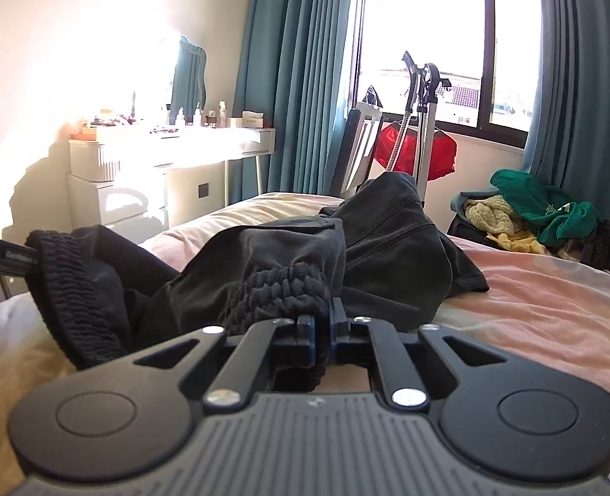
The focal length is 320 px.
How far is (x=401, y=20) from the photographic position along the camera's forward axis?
162.4 cm

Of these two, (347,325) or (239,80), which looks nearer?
(347,325)

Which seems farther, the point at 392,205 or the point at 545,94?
the point at 545,94

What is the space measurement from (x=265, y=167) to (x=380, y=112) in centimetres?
101.8

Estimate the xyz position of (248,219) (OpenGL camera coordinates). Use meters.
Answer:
(-0.116, 0.058, -0.643)

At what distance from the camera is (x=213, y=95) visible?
1.867m

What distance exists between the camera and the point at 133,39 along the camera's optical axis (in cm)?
122.2

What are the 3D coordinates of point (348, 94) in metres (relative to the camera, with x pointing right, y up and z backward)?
(0.259, 0.933, -1.771)

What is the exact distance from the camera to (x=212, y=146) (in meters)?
1.509

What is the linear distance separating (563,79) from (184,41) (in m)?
2.095

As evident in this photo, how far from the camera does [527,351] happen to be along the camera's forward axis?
1.134 feet

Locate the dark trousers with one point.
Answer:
[294,244]

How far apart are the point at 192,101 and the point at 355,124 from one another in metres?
1.171

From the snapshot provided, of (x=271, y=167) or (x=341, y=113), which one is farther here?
(x=271, y=167)

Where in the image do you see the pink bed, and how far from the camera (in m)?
(546, 307), 0.426 m

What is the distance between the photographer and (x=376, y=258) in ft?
1.350

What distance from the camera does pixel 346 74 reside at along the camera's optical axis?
1702 millimetres

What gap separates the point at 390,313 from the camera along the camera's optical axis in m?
0.368

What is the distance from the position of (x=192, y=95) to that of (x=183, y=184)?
1.840 ft
